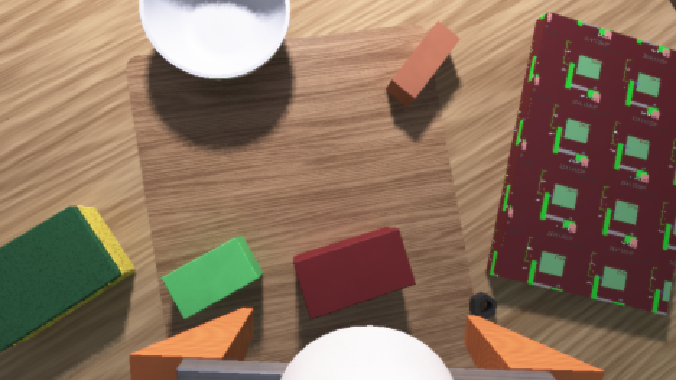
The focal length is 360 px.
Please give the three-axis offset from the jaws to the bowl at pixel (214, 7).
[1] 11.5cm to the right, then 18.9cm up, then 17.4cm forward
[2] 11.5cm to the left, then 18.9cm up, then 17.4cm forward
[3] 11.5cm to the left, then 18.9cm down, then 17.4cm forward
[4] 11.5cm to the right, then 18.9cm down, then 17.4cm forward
[2] 11.5cm to the left, then 18.9cm up, then 17.4cm forward
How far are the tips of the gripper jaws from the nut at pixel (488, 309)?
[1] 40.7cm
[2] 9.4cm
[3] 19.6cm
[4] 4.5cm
[3] 19.6cm
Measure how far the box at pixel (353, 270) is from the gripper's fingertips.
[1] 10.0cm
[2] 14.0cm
[1] 10.0cm
